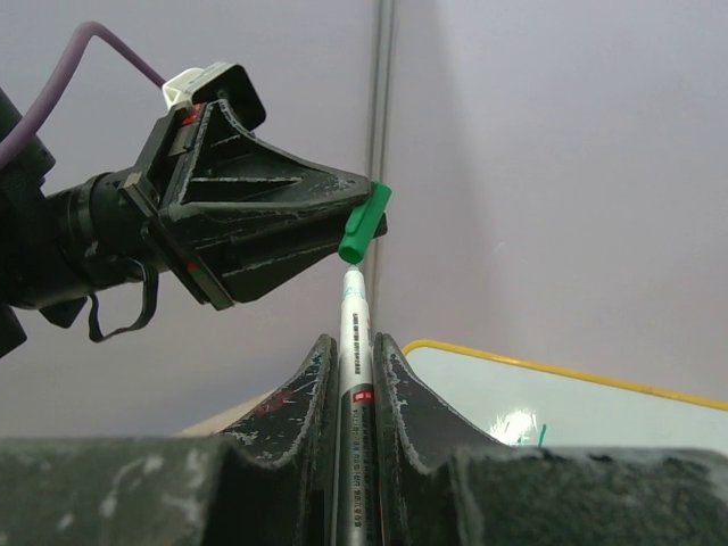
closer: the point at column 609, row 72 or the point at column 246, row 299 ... point at column 246, row 299
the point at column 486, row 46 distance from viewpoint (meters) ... 0.763
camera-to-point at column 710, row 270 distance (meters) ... 0.615
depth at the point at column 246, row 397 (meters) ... 0.841
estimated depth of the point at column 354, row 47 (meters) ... 0.839
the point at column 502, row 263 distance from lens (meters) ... 0.808
